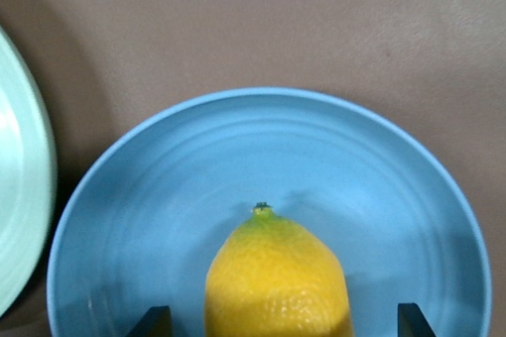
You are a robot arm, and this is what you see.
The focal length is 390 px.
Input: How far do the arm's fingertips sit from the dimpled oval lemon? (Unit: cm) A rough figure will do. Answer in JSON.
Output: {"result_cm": 3}
